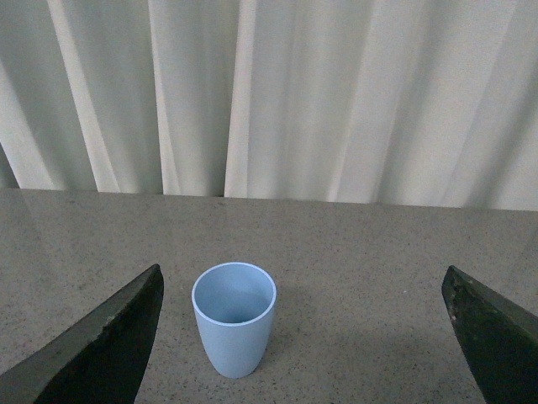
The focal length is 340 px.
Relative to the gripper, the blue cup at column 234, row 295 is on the left.
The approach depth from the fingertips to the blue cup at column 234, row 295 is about 189 mm.
